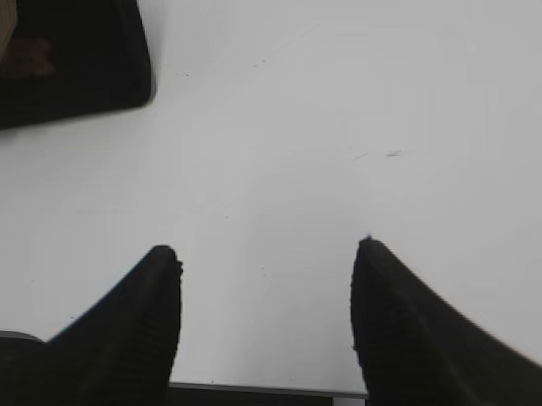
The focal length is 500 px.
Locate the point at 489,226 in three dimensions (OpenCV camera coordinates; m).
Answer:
(0.154, 0.016, 0.352)

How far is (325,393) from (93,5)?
28.2 centimetres

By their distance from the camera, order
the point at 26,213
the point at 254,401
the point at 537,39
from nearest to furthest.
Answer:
the point at 254,401 < the point at 26,213 < the point at 537,39

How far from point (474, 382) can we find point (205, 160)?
324 millimetres

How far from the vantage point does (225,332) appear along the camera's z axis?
32.0cm

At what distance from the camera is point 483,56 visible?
0.424m

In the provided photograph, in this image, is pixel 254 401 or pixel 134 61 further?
pixel 134 61

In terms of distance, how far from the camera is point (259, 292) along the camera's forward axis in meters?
0.331

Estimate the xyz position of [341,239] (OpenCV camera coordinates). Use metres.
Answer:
(0.049, 0.025, 0.348)

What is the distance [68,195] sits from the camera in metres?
0.364

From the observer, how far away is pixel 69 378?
6.9 centimetres

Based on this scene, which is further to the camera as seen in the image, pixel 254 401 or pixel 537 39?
pixel 537 39

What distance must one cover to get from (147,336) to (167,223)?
0.879ft

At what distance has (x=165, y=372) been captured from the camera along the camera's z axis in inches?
4.22

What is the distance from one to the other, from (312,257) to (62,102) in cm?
22.1

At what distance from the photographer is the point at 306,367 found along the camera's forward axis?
1.016ft

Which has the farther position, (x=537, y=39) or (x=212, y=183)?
(x=537, y=39)

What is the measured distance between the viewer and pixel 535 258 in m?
0.341

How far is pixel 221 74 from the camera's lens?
1.364ft

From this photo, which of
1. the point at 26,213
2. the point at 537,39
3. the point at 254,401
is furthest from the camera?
the point at 537,39

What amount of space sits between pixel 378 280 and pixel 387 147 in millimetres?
297

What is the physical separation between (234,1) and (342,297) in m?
0.290

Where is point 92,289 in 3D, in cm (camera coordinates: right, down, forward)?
(-11.8, 5.7, 33.3)
